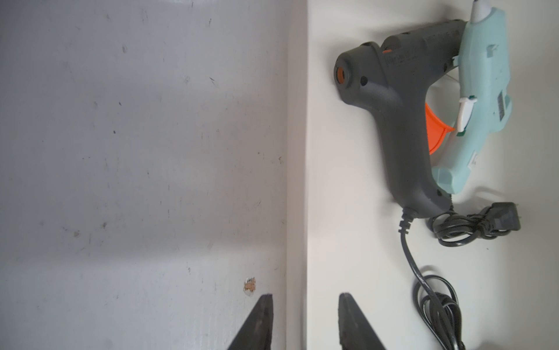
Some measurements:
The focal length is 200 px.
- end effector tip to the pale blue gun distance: 8.4 inches.
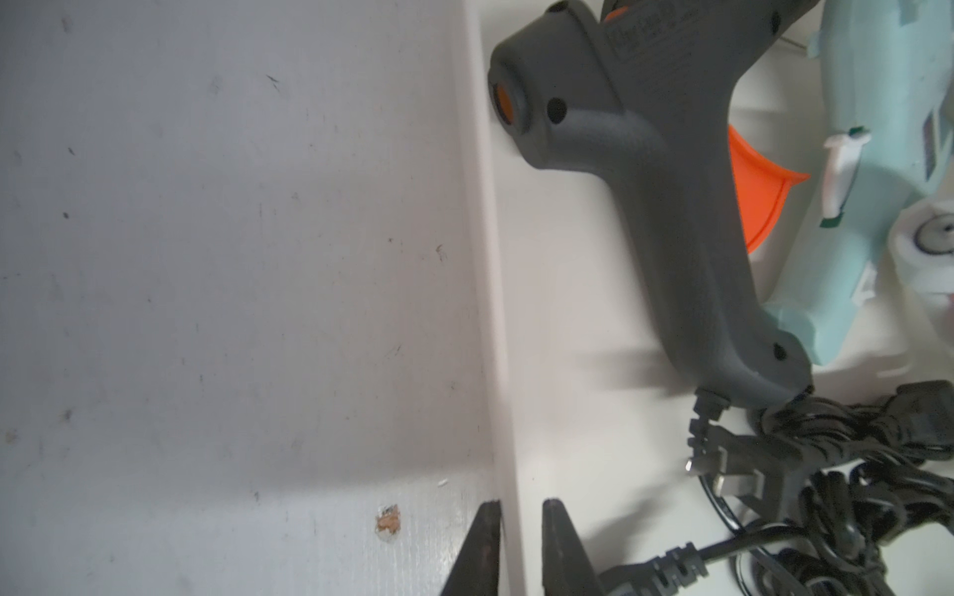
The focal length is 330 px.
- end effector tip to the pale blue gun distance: 7.6 inches.
